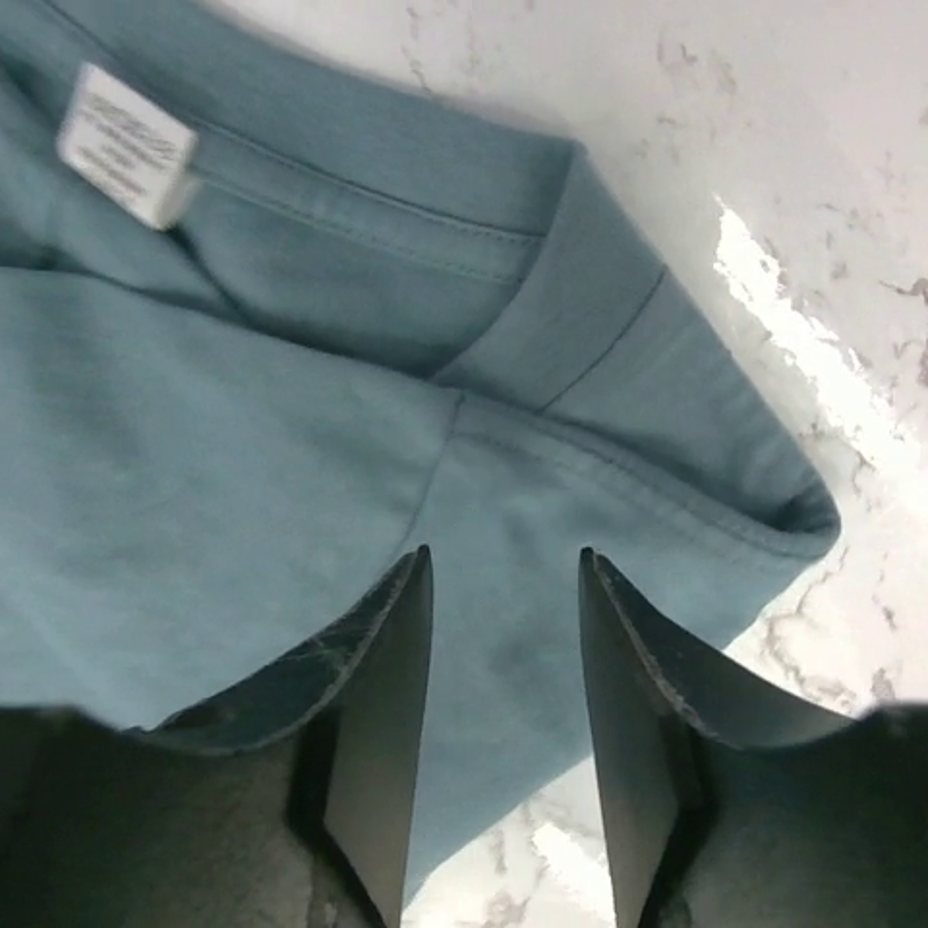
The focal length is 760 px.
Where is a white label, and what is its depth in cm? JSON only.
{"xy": [118, 140], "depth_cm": 14.3}
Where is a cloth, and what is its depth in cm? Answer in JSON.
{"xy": [403, 337], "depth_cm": 16.1}
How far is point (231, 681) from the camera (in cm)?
20.7
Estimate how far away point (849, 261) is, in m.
0.146
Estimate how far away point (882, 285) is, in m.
0.147
